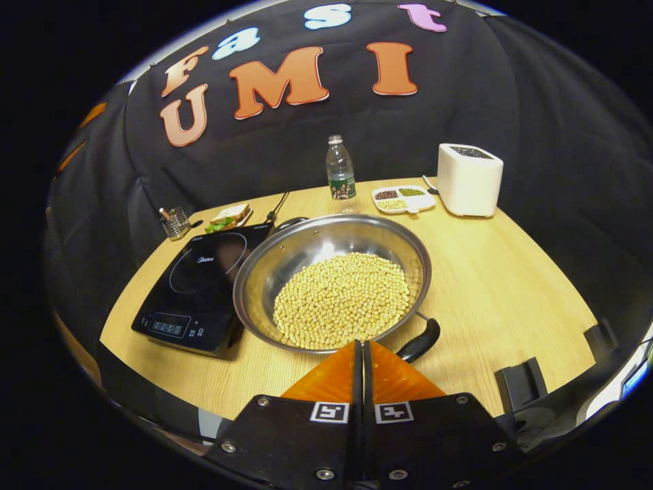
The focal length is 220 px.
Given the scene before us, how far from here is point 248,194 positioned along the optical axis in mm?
839

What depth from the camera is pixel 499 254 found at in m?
0.306

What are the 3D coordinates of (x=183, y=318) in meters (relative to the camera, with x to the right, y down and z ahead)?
(-0.228, 0.123, 0.267)

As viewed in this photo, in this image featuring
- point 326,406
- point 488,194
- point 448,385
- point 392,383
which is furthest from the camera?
point 488,194

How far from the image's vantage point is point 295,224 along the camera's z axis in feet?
1.185

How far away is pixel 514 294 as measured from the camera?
228 millimetres

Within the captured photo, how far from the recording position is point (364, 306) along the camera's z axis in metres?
0.268

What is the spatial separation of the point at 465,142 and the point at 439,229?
534 mm

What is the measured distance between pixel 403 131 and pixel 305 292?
2.318 ft

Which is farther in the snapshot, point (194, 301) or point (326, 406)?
point (194, 301)

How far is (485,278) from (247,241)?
0.442 m

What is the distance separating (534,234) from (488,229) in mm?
577

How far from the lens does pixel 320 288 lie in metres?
0.312

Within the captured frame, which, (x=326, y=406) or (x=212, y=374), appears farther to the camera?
(x=212, y=374)

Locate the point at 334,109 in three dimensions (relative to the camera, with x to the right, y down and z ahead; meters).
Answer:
(0.005, -0.537, 0.624)

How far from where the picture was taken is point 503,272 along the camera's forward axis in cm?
27.0

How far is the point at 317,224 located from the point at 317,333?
199 mm

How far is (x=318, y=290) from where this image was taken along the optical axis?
1.014 feet

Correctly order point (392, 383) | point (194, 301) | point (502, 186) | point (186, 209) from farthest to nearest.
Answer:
point (186, 209) > point (502, 186) > point (194, 301) > point (392, 383)

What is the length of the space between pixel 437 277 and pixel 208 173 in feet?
2.937

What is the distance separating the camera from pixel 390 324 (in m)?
0.231

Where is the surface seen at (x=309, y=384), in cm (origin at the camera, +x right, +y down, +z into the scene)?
(-1.2, 7.9, 8.8)

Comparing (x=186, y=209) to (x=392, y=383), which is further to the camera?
(x=186, y=209)
